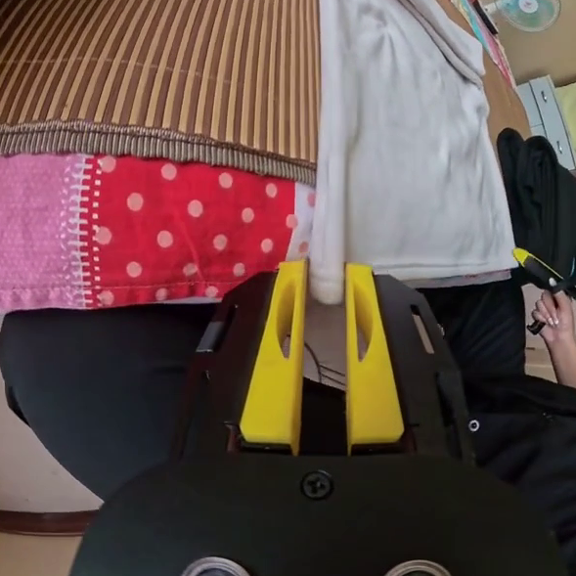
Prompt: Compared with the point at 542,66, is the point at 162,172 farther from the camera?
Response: no

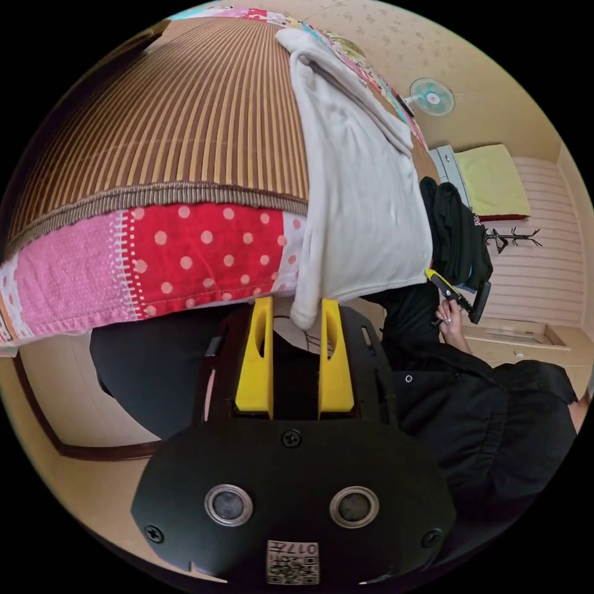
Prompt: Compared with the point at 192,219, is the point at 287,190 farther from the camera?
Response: yes

